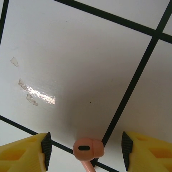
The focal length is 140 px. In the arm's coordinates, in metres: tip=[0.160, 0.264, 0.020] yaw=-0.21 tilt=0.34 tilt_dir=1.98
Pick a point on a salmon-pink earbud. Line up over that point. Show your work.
Salmon-pink earbud: at (88, 147)
Spot straight below the gripper: (89, 131)
Offset right in the image ~ 0.001 m
Offset up in the image ~ -0.007 m
Image right, in the arm's axes = (cos(yaw), sin(yaw)) = (cos(-0.21), sin(-0.21)) = (0.978, -0.208)
Image up, in the arm's axes = (-sin(yaw), cos(yaw)) = (0.208, 0.978)
Move = offset right * image right + offset up * image up = 0.001 * (0.978, -0.208) + (-0.007) * (0.208, 0.978) = (0.000, -0.007) m
New position = tip + move = (0.160, 0.264) + (0.000, -0.007) = (0.160, 0.257) m
Distance to move = sqrt(0.000**2 + (-0.007)**2) = 0.007 m
Lined up before moving (within 0.02 m)? 0.007 < 0.02, so yes
